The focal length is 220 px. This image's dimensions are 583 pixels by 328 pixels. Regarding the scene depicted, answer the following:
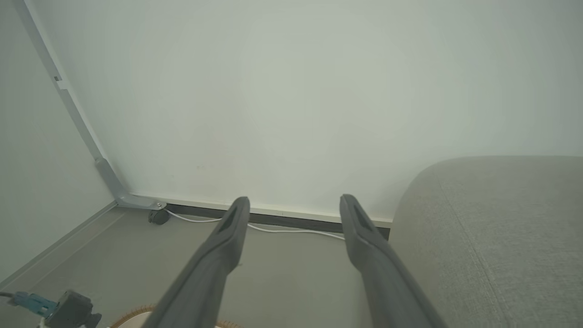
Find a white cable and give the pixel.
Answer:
[282, 231]

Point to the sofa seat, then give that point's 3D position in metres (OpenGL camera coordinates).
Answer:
(491, 236), at (0.208, -0.058, -0.219)

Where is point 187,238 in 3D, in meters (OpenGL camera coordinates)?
(-0.346, -0.202, -0.764)

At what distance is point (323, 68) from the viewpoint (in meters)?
0.490

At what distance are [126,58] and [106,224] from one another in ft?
2.029

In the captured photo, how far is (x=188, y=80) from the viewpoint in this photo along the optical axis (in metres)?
0.585

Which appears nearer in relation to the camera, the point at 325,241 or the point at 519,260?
the point at 519,260

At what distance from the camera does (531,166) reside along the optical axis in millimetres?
300

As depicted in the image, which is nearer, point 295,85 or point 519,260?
point 519,260

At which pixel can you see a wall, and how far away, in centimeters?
(291, 91), 53.5 centimeters

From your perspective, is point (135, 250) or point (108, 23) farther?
point (135, 250)

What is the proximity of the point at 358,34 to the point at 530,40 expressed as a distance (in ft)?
1.014

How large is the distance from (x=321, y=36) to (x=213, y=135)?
390 millimetres

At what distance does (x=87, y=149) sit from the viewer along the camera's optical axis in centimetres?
75.5

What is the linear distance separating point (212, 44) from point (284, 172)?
1.204 feet

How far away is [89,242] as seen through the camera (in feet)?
2.569

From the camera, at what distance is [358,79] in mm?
483

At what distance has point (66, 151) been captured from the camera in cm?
69.2

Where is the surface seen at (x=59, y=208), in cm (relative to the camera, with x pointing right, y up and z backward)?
(-72.5, -9.3, -68.4)

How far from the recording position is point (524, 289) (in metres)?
0.167
